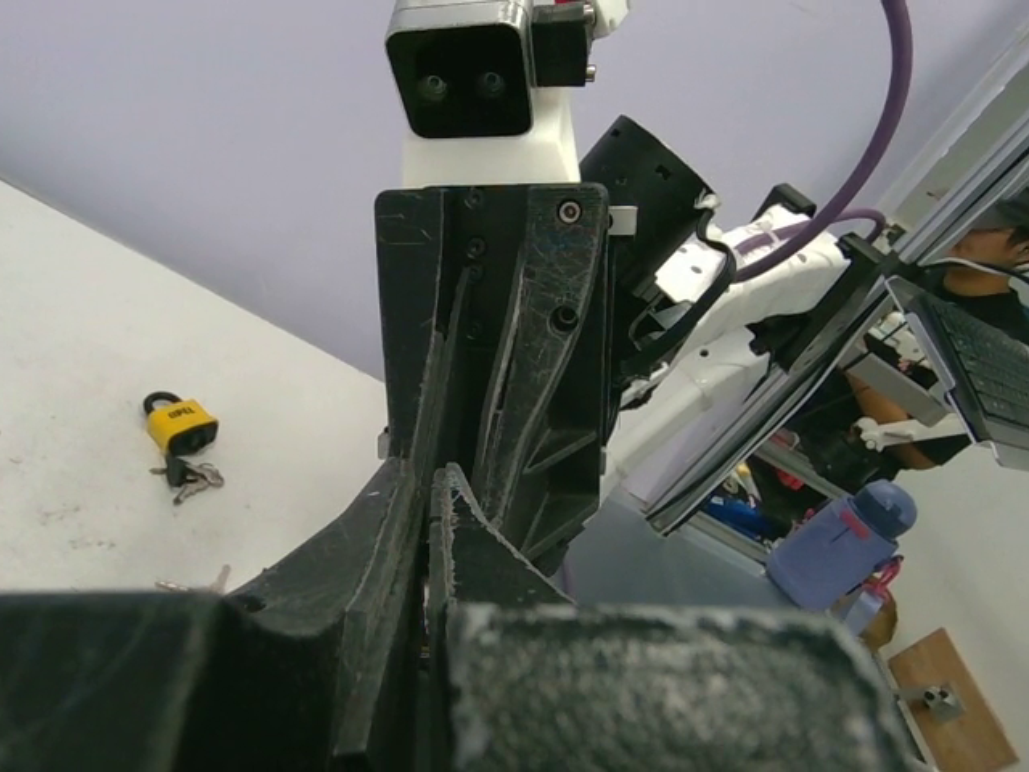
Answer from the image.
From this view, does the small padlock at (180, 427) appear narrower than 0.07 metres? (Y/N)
Y.
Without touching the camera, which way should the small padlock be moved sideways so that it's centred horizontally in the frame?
Right.
